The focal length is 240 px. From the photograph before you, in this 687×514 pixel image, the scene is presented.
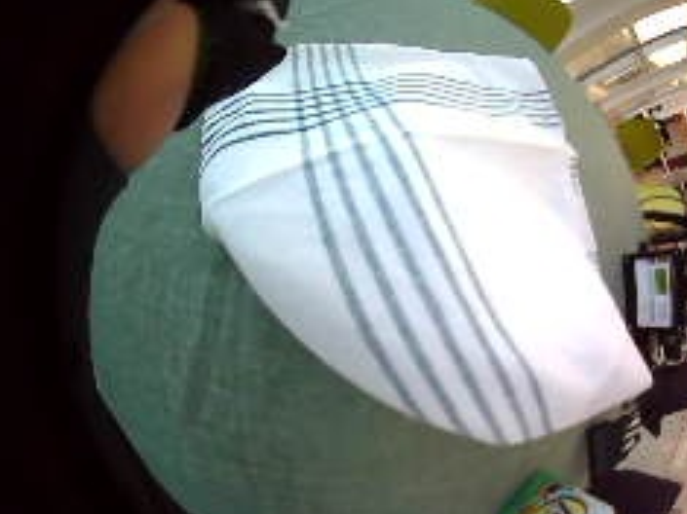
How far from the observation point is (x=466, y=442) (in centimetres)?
12.6

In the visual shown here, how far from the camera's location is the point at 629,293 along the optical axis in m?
0.17

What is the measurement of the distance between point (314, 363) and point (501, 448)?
0.550 ft

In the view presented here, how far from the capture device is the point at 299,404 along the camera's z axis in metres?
0.13

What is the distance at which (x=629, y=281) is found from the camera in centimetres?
17.1

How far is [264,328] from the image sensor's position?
135 millimetres

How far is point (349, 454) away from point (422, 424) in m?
0.05

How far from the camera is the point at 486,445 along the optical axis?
4.93 inches

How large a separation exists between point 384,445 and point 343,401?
0.140 feet

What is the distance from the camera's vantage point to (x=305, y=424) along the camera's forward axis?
0.12 m

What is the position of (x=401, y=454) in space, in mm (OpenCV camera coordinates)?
(25, 133, 123)

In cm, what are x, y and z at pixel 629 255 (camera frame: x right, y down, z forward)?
(42.3, 0.1, 17.2)

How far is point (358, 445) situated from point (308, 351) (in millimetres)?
68

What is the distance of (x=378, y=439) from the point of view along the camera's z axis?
125 mm

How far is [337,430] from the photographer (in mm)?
125

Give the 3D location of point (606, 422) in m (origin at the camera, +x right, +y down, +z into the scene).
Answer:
(0.309, 0.237, 0.120)

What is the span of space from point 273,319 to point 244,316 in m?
0.02
